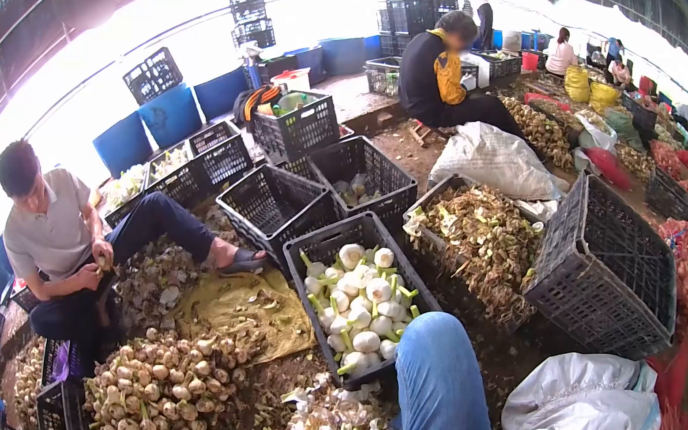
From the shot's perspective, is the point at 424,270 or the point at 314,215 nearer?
the point at 424,270

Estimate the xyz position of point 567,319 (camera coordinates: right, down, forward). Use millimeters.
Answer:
(532, 234, 437)

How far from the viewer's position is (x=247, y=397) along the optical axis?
678 mm

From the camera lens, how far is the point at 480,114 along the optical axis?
56.14 inches

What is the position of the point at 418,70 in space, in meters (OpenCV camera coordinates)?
(0.419, -0.810, 1.315)

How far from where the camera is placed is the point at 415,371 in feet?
1.346

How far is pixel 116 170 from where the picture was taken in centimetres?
210.8

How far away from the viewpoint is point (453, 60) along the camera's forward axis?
3.915 feet

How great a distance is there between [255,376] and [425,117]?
149.1 cm

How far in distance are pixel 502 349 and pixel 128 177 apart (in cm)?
200.3

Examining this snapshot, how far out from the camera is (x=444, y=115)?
1.393m

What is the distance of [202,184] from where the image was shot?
1.360 metres

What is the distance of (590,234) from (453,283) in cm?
44.4

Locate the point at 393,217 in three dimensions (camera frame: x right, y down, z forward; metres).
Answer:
(0.182, 0.007, 1.001)

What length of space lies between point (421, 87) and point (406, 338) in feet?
4.380

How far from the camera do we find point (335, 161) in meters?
1.277

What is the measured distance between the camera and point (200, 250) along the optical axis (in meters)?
1.089

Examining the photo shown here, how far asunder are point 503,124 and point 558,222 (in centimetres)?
122.5

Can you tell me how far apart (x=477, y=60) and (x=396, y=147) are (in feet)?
5.690
